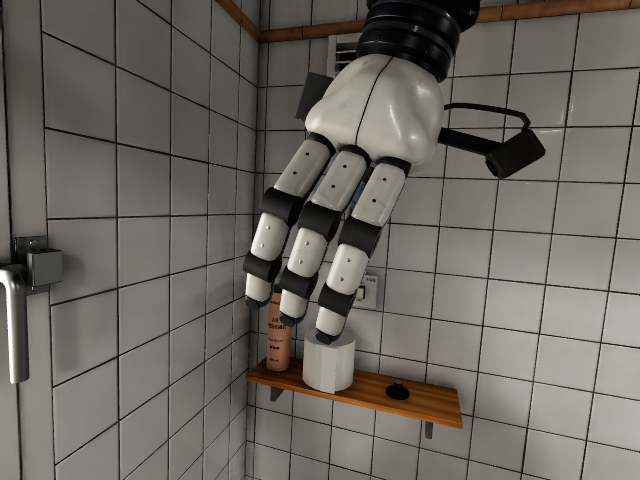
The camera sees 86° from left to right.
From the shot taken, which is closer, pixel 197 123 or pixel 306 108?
pixel 306 108

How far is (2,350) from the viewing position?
0.347 meters

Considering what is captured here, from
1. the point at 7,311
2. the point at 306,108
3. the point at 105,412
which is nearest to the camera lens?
the point at 306,108

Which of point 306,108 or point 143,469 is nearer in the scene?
point 306,108

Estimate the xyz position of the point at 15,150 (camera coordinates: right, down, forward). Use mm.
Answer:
(-311, -91, 347)

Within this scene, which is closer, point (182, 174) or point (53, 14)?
point (53, 14)

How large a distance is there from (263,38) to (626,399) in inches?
41.44

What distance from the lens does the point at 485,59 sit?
2.174 feet

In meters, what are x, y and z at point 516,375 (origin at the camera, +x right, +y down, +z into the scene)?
(0.401, 0.276, 0.694)

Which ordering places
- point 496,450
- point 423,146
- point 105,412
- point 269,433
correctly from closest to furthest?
1. point 423,146
2. point 105,412
3. point 496,450
4. point 269,433

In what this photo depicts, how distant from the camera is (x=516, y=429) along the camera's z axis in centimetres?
70.3

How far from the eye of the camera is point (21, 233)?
1.176 ft

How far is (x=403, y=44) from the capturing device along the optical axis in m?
0.189

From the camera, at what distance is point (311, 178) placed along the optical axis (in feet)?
0.617

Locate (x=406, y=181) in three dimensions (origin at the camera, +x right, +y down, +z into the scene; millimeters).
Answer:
(184, -125, 725)

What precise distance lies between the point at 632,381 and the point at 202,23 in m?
1.024

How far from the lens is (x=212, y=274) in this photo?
69.5 centimetres

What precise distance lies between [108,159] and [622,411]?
0.975m

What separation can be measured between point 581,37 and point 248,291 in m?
0.772

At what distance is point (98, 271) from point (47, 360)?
0.114 meters

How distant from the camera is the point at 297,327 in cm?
83.0

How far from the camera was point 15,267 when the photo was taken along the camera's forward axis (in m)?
0.343

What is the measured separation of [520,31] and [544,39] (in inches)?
1.77
